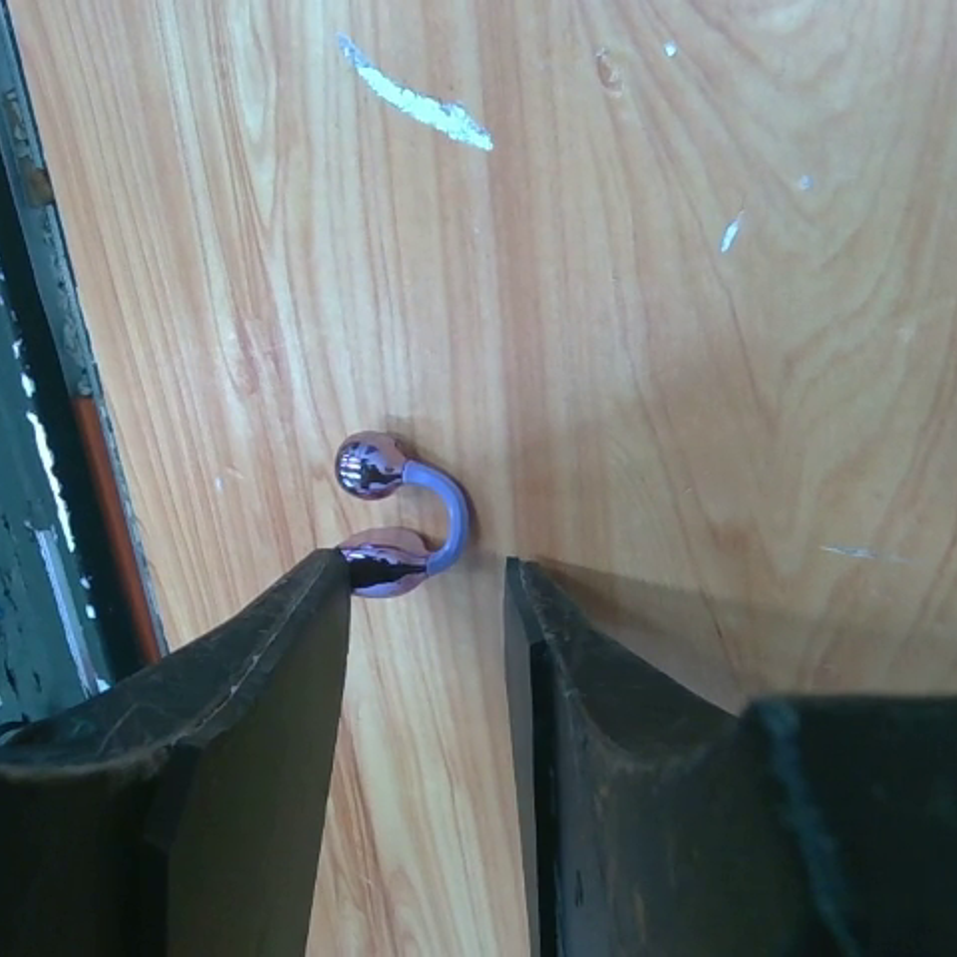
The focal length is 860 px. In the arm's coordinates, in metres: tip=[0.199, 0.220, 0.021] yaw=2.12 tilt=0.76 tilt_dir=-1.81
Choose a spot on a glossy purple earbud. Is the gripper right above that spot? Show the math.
Glossy purple earbud: at (393, 563)
Where the gripper would land: (443, 564)
Error right in the image ≈ -0.008 m
Error up in the image ≈ 0.001 m
Image right, in the arm's axes = (cos(yaw), sin(yaw)) = (cos(2.12), sin(2.12)) = (-0.522, 0.853)
Image up, in the arm's axes = (-sin(yaw), cos(yaw)) = (-0.853, -0.522)
Move = error right * image right + error up * image up = -0.008 * (-0.522, 0.853) + 0.001 * (-0.853, -0.522) = (0.003, -0.007) m
Target = tip + move = (0.199, 0.220) + (0.003, -0.007) = (0.202, 0.213) m
Length of the move = sqrt(0.003^2 + (-0.007)^2) = 0.008 m
Lined up (within 0.02 m)? 0.008 < 0.02, so yes
